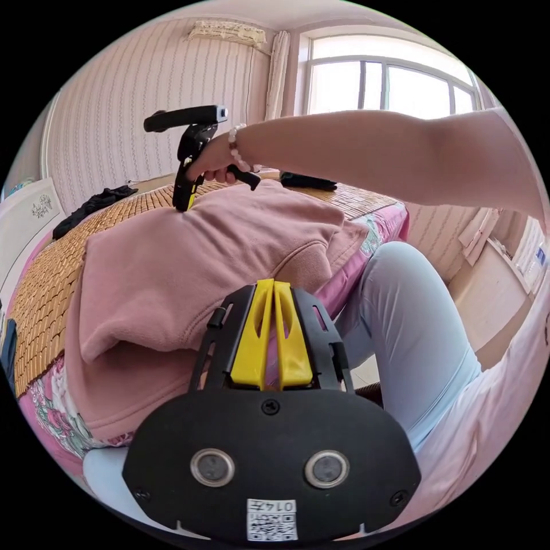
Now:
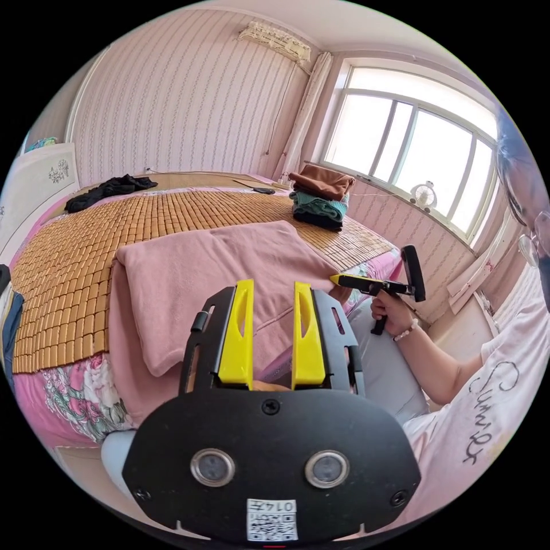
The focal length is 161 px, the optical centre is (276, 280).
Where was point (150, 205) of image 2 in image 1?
[130, 206]
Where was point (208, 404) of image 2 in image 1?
on the gripper
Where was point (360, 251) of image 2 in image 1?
[362, 204]
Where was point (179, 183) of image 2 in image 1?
[159, 184]
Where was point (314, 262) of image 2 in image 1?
[311, 207]
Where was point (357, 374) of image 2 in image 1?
on the gripper
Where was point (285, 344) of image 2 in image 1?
hidden
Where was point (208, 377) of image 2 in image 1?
on the gripper
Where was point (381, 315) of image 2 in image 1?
moved
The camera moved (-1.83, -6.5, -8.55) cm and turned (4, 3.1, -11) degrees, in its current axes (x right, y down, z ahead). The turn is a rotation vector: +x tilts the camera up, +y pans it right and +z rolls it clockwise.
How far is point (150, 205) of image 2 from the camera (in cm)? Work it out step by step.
Match in image 1: (130, 206)
Lens distortion: too large to triangulate
Estimated depth ≈ 55.3 cm
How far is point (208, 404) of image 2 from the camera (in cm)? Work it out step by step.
Match in image 1: it moves with the camera, so can't triangulate
Estimated depth ≈ 4.4 cm
